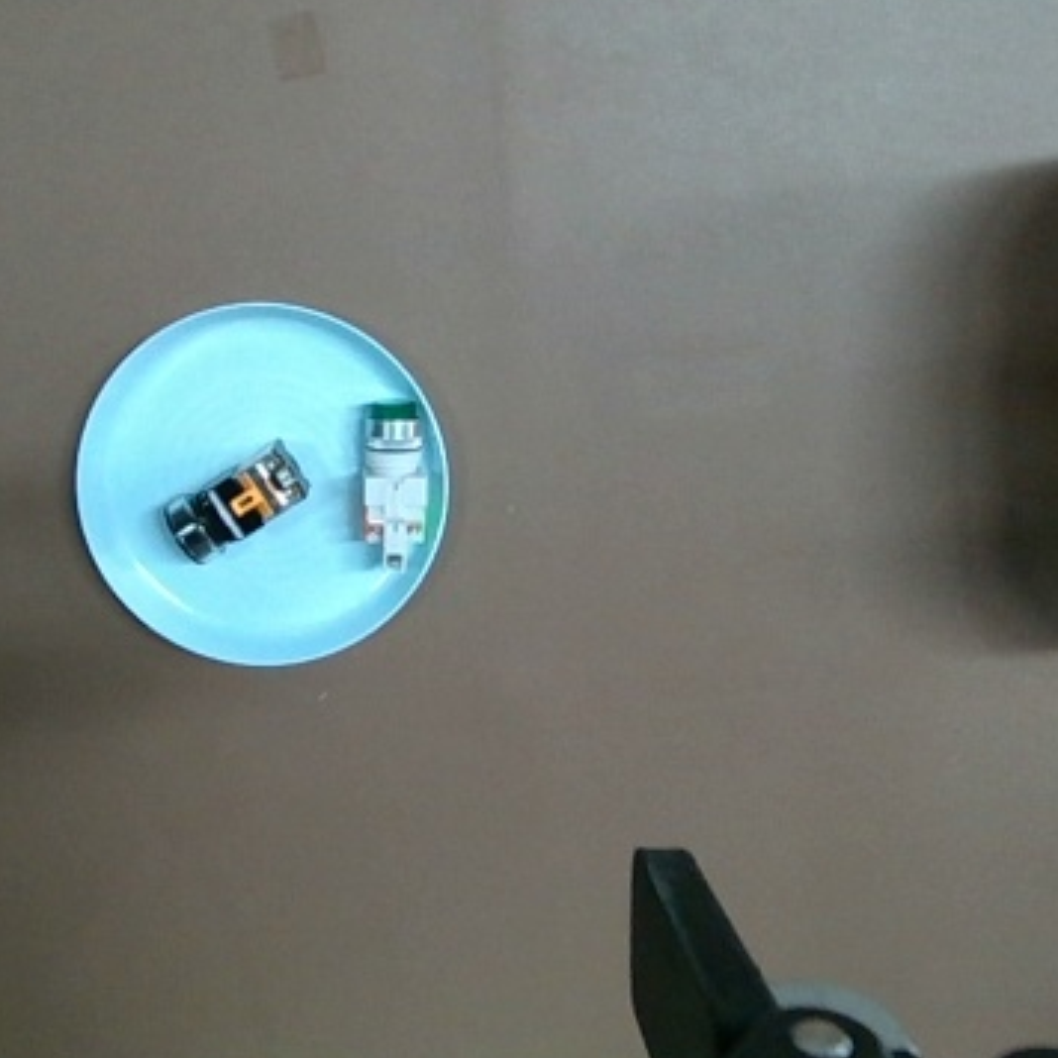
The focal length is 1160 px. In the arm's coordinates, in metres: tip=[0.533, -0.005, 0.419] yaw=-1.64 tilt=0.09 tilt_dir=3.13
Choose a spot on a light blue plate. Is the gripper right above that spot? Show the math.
Light blue plate: at (233, 378)
Spot straight below the gripper: (347, 414)
Offset right in the image: about -0.056 m
Offset up in the image: about 0.019 m
Image right, in the arm's axes = (cos(yaw), sin(yaw)) = (cos(-1.64), sin(-1.64)) = (-0.069, -0.998)
Image up, in the arm's axes = (-sin(yaw), cos(yaw)) = (0.998, -0.069)
Move = offset right * image right + offset up * image up = -0.056 * (-0.069, -0.998) + 0.019 * (0.998, -0.069) = (0.023, 0.055) m
New position = tip + move = (0.533, -0.005) + (0.023, 0.055) = (0.556, 0.050) m
Distance to move = sqrt(0.023^2 + 0.055^2) = 0.060 m
Lined up (within 0.02 m)? 0.060 >= 0.02, so no
